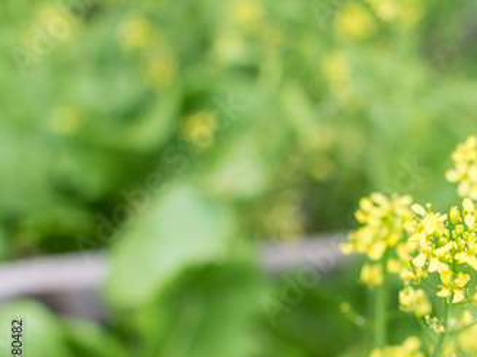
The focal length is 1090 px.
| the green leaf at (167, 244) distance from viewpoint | 77.7 cm |
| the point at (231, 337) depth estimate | 77.5 cm |
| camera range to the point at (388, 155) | 78.5 cm |
